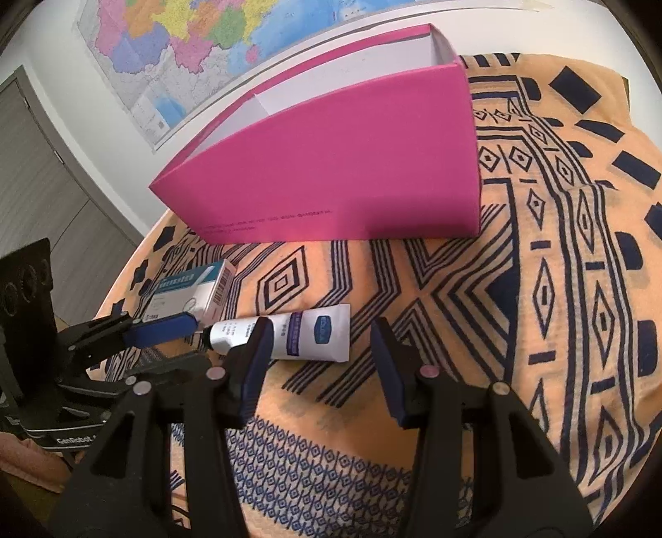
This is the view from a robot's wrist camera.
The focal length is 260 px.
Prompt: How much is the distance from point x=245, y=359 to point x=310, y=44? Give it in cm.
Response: 40.6 cm.

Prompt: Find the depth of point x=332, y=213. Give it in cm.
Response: 16.7 cm.

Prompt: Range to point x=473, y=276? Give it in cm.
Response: 12.2 cm.

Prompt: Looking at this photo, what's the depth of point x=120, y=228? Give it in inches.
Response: 42.8 in.

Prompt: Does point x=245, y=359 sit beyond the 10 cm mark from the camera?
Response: No.

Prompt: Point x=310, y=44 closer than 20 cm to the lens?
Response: No.

